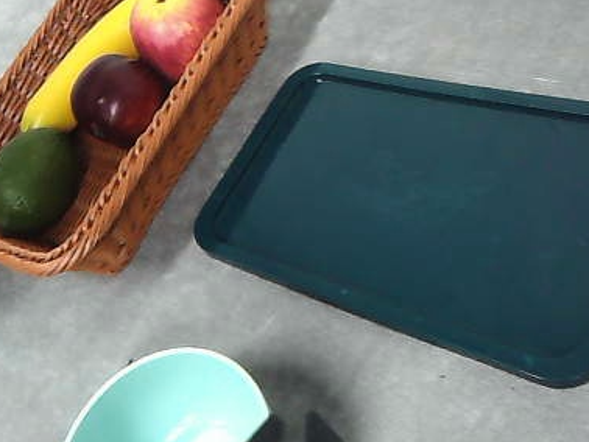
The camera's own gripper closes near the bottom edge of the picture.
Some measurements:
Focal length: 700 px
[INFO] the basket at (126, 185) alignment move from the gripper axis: Left by 0.102 m, down by 0.039 m.
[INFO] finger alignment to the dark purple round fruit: Left by 0.121 m, up by 0.005 m.
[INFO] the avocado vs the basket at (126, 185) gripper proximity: The basket.
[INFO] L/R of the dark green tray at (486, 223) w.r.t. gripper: Right.
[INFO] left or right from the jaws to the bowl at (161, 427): Left.
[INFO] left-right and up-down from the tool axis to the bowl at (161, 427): Left by 0.071 m, down by 0.150 m.
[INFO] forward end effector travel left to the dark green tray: 0.266 m.
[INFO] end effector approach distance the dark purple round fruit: 0.396 m.
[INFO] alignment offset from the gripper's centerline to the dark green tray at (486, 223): Right by 0.108 m, down by 0.045 m.
